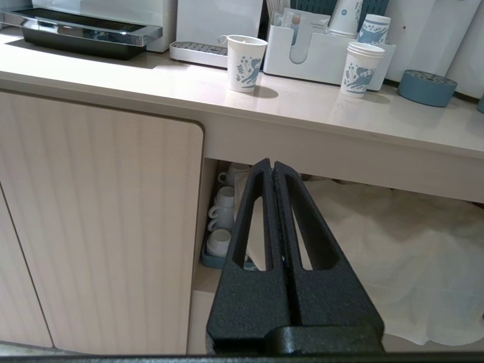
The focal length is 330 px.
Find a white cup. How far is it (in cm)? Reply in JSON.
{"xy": [365, 54], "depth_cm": 65.5}
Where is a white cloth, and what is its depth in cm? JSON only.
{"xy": [415, 237], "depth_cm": 81.5}
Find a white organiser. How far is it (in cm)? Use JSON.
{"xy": [320, 68], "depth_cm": 73.6}
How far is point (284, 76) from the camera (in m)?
0.747
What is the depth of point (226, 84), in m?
0.641
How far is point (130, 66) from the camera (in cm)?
65.4
